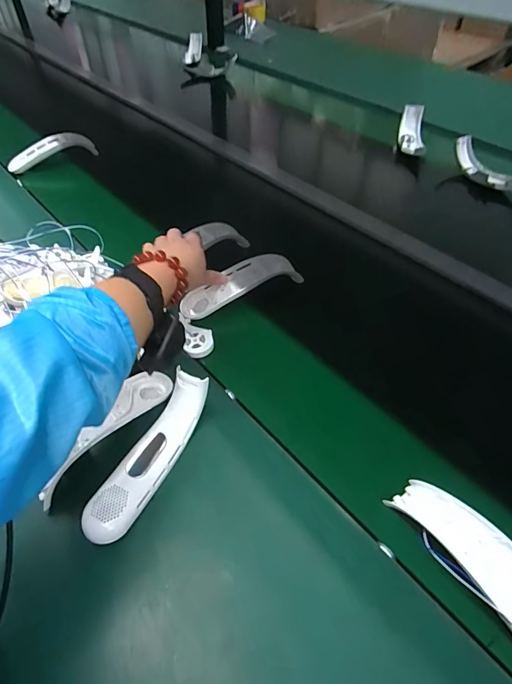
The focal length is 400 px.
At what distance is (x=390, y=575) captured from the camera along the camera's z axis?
0.379 m

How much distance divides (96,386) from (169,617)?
23.0 cm

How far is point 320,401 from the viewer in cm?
55.2

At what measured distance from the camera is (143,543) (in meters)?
0.405

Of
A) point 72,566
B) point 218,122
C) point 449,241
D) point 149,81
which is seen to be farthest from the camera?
point 149,81

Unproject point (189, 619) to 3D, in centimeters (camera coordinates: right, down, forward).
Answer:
(-6.3, 26.0, 35.9)

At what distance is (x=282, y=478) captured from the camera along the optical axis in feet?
1.492

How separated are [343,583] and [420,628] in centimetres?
6.9

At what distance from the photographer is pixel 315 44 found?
1868 mm

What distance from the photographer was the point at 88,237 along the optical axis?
2.073 feet

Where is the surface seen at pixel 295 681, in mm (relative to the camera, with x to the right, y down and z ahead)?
(32, 281, 323)

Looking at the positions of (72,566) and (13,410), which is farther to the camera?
(72,566)

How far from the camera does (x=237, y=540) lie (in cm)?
41.4

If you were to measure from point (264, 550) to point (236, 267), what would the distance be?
40.0 cm

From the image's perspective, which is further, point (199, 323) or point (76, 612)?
point (199, 323)

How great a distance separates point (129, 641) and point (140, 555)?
0.244 ft

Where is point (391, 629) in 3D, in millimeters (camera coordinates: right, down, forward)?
(114, 245, 342)

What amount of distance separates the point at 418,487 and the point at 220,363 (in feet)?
0.992

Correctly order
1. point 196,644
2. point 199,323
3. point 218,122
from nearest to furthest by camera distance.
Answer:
point 196,644
point 199,323
point 218,122

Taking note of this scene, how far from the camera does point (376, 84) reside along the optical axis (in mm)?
1985

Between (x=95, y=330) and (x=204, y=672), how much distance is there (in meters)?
0.304

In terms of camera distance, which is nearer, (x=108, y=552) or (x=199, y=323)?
(x=108, y=552)

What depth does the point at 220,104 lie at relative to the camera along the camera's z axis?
130.3 cm
